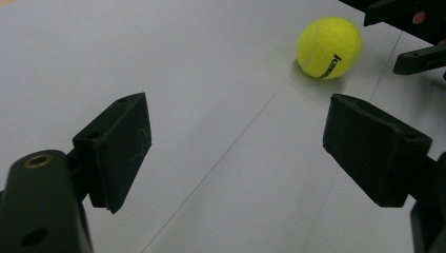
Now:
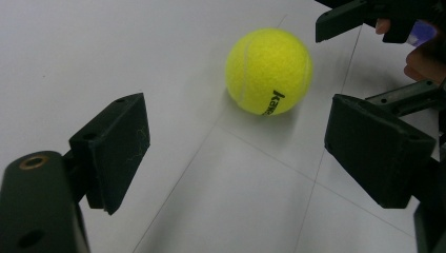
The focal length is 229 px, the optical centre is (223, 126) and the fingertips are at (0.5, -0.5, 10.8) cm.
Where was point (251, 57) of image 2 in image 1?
[321, 31]
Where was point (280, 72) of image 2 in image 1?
[340, 41]
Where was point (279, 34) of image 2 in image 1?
[341, 19]
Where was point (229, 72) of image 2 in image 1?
[302, 43]
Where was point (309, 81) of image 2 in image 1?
[359, 52]
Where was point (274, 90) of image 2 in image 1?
[334, 54]
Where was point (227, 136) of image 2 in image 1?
[294, 90]
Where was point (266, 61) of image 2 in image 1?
[331, 34]
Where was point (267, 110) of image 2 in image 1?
[327, 71]
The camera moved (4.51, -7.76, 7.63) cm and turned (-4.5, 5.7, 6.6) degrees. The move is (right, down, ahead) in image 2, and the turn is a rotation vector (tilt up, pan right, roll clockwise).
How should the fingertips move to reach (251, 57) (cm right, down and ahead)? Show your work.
Same point in image 1: (321, 31)
Lens distortion: small
With the camera's turn undone = (321, 31) rotated by (4.5, -5.7, -6.6) degrees = (286, 3)
Shift in y = 3 - 57 = -54 px
Pixels from centre = 3 - 126 = -123 px
Depth = (focal length * move down - pixels from centre * move ahead) / shift = (229 * (-7.76) - (-123) * 7.63) / (-54) = (-1777.04 - (-938.49)) / (-54) = -838.55 / (-54) = 15.5 cm
Right of the camera = (x - centre x) * depth / focal length = (251 - 223) * 15.5 / 229 = 1.9 cm
Down from the camera = (y - centre y) * depth / focal length = (57 - 126) * 15.5 / 229 = -4.7 cm
Offset = (right, down, depth) - fingertips = (1.9, -4.7, 15.5) - (0.5, -0.5, 10.8) = (1.4, -4.2, 4.7) cm
Would the fingertips close on that exact spot? no
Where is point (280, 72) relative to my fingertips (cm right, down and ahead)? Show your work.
Same point in image 1: (340, 41)
Lens distortion: small
With the camera's turn undone = (340, 41) rotated by (4.5, -5.7, -6.6) degrees = (305, 12)
Shift in y = 12 - 72 = -60 px
Pixels from centre = 12 - 126 = -114 px
Depth = (focal length * move down - pixels from centre * move ahead) / shift = (229 * (-7.76) - (-114) * 7.63) / (-60) = (-1777.04 - (-869.82)) / (-60) = -907.22 / (-60) = 15.1 cm
Right of the camera = (x - centre x) * depth / focal length = (280 - 223) * 15.1 / 229 = 3.8 cm
Down from the camera = (y - centre y) * depth / focal length = (72 - 126) * 15.1 / 229 = -3.6 cm
Offset = (right, down, depth) - fingertips = (3.8, -3.6, 15.1) - (0.5, -0.5, 10.8) = (3.3, -3.1, 4.3) cm
Would the fingertips close on that exact spot? no
